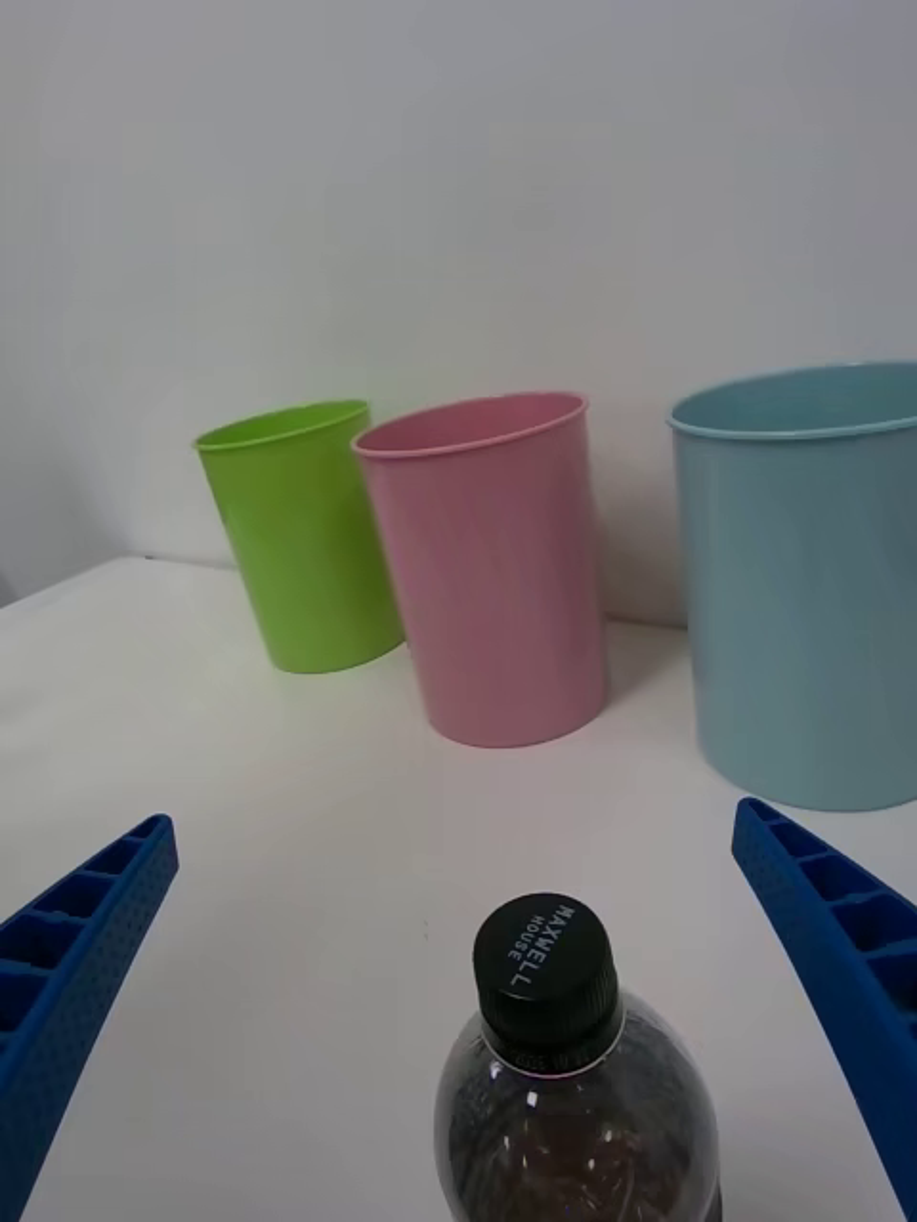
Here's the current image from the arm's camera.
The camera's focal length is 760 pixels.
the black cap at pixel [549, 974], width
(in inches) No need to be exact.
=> 1 inch
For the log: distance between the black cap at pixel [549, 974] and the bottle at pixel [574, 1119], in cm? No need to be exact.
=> 4 centimetres
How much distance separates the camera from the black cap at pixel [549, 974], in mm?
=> 152 millimetres
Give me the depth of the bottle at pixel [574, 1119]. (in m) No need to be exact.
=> 0.16 metres
